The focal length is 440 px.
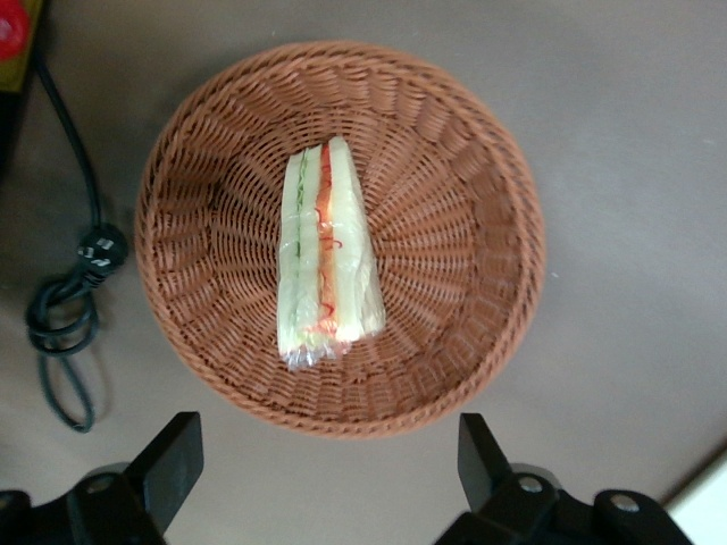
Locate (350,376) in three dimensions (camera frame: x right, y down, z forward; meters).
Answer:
(-0.014, 0.085, 0.384)

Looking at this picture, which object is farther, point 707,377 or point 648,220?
point 707,377

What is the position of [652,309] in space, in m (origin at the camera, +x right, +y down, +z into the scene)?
(0.235, 0.025, 0.359)

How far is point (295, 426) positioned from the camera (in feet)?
1.18

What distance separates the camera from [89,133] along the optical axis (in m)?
0.35

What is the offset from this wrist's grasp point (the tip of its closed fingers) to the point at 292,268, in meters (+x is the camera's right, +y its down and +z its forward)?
(-0.033, -0.058, 0.107)

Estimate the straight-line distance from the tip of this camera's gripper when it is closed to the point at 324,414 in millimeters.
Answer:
209

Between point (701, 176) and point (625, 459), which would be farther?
point (625, 459)

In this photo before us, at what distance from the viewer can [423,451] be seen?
0.42 metres

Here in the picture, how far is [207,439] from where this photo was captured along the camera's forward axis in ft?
1.45

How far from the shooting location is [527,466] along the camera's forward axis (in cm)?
41.0

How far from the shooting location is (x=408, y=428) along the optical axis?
0.35 metres

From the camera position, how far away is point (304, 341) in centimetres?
25.2

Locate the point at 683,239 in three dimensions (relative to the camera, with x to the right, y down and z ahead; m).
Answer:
(0.245, -0.031, 0.339)

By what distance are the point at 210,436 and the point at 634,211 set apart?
43.2cm

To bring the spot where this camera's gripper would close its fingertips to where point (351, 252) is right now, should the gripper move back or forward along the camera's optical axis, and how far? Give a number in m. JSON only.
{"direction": "forward", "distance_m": 0.105}

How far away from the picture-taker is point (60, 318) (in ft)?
1.33

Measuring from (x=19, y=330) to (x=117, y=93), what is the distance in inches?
9.91

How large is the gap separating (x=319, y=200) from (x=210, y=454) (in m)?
0.31

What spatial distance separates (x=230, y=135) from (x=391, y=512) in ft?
1.28

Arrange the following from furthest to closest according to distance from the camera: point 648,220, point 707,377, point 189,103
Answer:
point 707,377
point 648,220
point 189,103

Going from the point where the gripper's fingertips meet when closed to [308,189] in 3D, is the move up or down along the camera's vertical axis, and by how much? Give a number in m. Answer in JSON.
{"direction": "up", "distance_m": 0.113}

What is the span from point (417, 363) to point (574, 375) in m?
0.14

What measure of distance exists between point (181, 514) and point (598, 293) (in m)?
0.48

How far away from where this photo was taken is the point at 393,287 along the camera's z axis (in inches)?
13.98

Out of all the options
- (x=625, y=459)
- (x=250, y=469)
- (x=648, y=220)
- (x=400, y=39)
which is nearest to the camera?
(x=400, y=39)
